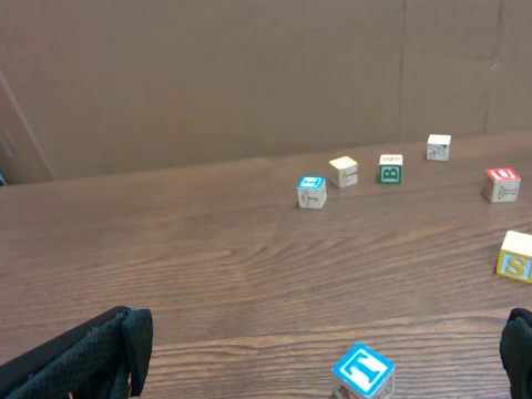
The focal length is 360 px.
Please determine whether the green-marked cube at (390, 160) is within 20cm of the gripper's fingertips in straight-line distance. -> Nope.
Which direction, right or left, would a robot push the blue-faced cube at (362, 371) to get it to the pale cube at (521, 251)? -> Right.
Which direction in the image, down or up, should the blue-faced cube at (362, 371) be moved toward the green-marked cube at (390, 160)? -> Up.
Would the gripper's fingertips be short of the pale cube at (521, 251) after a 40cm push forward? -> Nope.
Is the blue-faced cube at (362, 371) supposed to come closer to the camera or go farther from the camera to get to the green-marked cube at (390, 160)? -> Farther.
